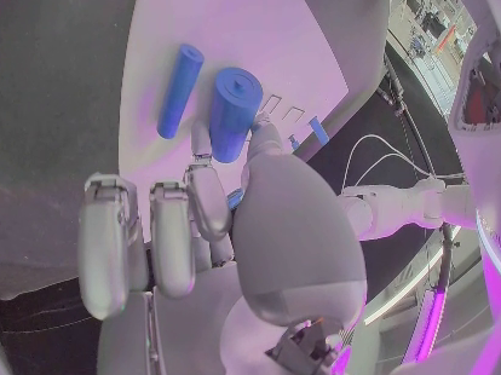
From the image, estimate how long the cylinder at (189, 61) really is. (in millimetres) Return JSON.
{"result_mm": 48}
